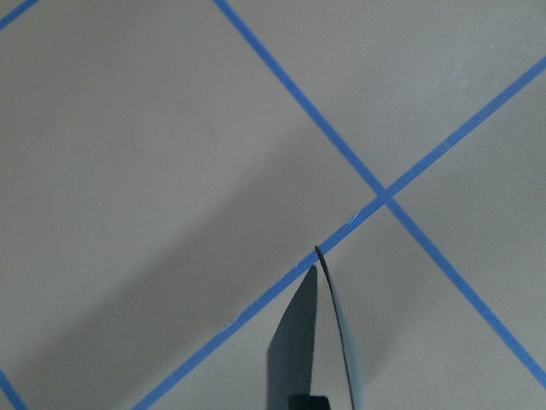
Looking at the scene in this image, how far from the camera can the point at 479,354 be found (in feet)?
1.17

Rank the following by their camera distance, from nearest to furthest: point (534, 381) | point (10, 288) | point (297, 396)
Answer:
1. point (297, 396)
2. point (534, 381)
3. point (10, 288)

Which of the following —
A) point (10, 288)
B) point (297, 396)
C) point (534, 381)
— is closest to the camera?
point (297, 396)

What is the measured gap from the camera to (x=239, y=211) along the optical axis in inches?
15.00

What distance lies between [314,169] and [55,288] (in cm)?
27.5

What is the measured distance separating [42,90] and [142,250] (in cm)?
19.8

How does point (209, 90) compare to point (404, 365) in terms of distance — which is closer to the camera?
point (404, 365)

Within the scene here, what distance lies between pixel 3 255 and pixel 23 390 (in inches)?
5.11

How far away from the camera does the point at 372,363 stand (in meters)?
0.36

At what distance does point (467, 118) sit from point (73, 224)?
397 millimetres

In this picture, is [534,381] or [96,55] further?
[96,55]

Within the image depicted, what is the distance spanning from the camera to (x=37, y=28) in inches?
16.19

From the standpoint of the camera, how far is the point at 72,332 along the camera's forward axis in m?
0.38

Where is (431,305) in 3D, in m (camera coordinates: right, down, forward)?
(0.146, 0.094, 0.363)

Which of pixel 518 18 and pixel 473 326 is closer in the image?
pixel 473 326

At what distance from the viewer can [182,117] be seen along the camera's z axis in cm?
39.4

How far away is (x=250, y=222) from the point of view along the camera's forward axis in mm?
379

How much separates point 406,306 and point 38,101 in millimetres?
416

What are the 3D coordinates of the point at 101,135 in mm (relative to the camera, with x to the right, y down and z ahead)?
(-173, -69, 396)

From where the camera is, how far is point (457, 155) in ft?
1.24

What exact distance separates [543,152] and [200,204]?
0.33 m

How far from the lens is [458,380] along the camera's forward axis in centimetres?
35.5

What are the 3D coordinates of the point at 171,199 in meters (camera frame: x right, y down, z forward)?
(-0.100, -0.004, 0.385)
